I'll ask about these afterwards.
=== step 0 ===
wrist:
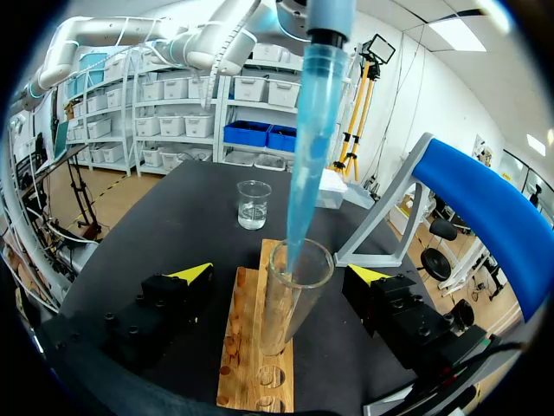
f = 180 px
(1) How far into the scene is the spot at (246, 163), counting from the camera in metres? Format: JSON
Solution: {"value_m": 1.93}
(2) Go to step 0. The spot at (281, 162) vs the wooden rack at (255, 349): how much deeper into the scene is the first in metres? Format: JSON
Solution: {"value_m": 1.96}
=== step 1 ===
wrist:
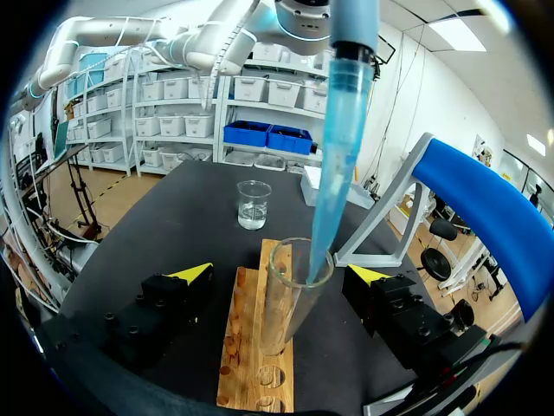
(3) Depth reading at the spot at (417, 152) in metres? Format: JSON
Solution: {"value_m": 0.20}
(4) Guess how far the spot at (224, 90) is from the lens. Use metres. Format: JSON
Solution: {"value_m": 1.42}
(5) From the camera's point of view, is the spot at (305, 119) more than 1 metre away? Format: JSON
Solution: {"value": true}
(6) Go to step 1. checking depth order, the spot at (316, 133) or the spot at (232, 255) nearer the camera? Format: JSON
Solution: {"value": "spot at (232, 255)"}
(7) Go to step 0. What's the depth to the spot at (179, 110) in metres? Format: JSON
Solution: {"value_m": 1.86}
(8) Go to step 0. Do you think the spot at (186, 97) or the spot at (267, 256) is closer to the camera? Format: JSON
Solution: {"value": "spot at (267, 256)"}
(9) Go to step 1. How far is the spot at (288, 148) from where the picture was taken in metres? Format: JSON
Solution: {"value_m": 1.66}
